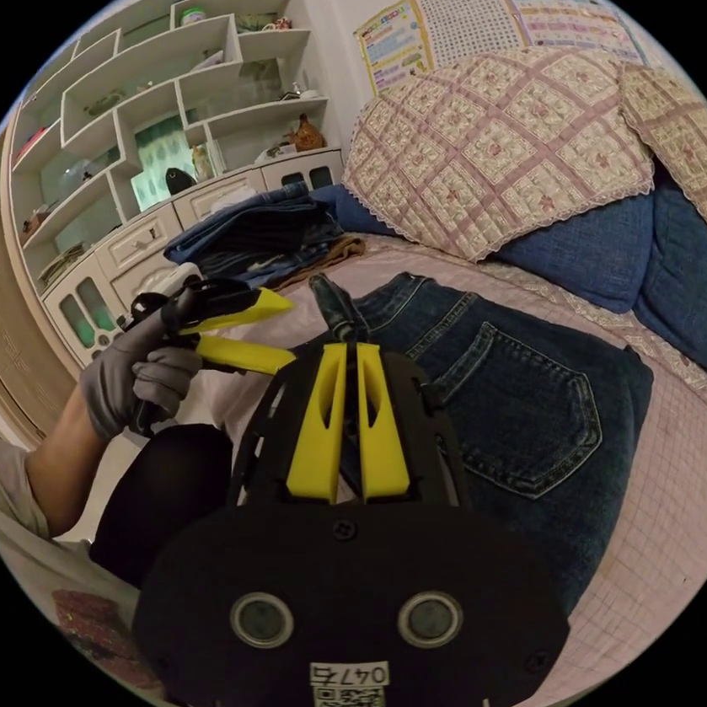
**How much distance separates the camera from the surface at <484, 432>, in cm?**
23.6cm.

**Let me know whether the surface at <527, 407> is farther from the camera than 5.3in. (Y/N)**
Y.

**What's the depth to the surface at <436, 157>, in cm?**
55.8cm.

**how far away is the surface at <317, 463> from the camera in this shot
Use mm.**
67mm.

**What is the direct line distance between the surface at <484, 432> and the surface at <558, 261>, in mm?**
491mm.

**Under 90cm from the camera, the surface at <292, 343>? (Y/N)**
Y.

